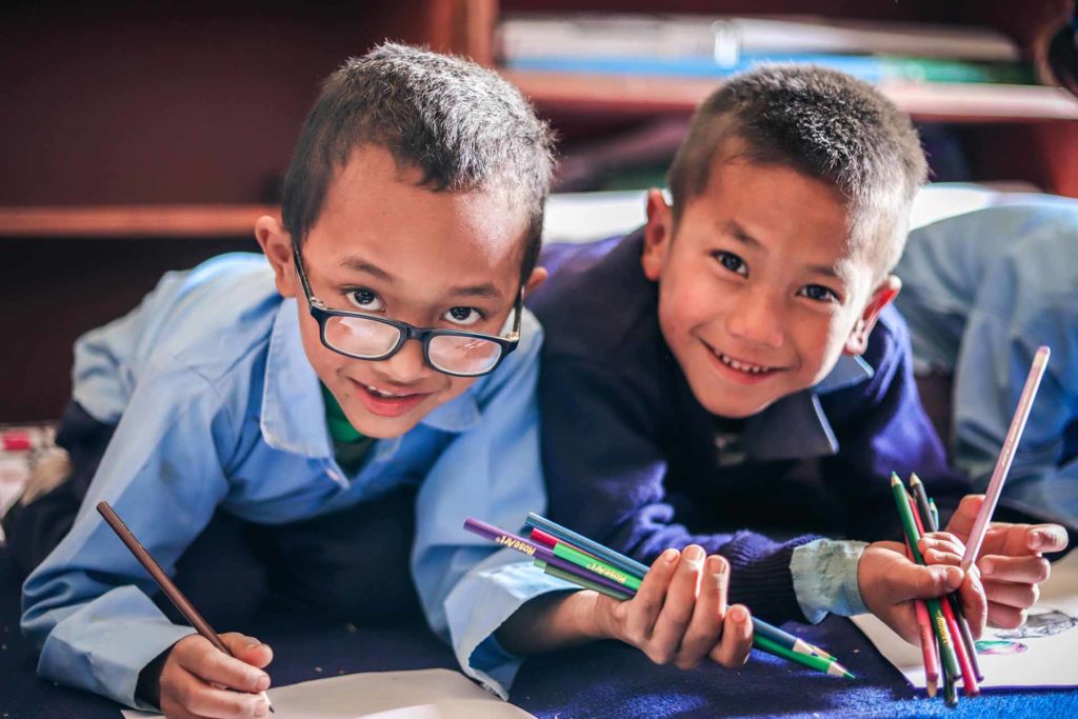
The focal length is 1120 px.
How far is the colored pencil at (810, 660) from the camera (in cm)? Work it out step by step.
Edges: (753, 642), (854, 675)
Actual span across the line of sight ≈ 7.3 cm
Span in pixels = sqrt((854 - 753)^2 + (675 - 642)^2) = 106 px
Depth = focal length * actual span / span in pixels = 1120 * 7.3 / 106 = 77.1 cm
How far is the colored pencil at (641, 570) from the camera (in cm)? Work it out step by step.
Edges: (526, 519), (836, 662)
Actual span across the line of sight ≈ 23.5 cm
Span in pixels = sqrt((836 - 526)^2 + (662 - 519)^2) = 341 px
Depth = focal length * actual span / span in pixels = 1120 * 23.5 / 341 = 77.2 cm
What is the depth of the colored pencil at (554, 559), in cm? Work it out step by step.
Edges: (466, 519), (629, 595)
Actual span across the line of sight ≈ 12.2 cm
Span in pixels = sqrt((629 - 466)^2 + (595 - 519)^2) = 180 px
Depth = focal length * actual span / span in pixels = 1120 * 12.2 / 180 = 75.9 cm
